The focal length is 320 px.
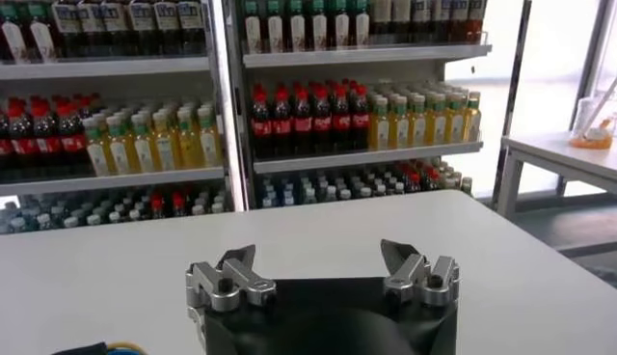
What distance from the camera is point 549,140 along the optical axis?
102.3 centimetres

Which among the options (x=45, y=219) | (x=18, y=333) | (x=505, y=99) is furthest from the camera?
(x=505, y=99)

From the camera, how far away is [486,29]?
1.63m

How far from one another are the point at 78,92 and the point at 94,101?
0.16m

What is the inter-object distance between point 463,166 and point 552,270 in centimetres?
156.6

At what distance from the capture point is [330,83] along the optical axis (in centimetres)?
126.1

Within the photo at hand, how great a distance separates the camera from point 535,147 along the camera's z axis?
95.3cm

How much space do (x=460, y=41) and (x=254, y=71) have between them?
31.24 inches

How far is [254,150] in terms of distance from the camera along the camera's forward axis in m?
1.12

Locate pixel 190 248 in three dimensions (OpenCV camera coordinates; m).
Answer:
(-0.193, 0.105, 0.504)

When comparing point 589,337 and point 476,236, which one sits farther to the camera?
point 476,236

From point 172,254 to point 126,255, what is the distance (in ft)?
0.23

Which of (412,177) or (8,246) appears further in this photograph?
(412,177)

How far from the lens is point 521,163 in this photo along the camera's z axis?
41.55 inches

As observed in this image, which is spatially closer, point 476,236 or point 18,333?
point 18,333

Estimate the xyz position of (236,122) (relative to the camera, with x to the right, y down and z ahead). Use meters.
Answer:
(-0.226, -0.178, 0.955)

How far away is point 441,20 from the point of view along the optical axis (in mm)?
1105

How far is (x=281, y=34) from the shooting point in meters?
1.04

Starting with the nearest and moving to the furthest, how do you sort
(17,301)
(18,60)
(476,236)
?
(17,301)
(476,236)
(18,60)

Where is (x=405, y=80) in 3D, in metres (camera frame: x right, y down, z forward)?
(0.429, -0.465, 1.468)

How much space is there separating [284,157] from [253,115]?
0.18 m

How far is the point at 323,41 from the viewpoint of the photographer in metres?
1.07

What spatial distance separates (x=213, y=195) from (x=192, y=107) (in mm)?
351
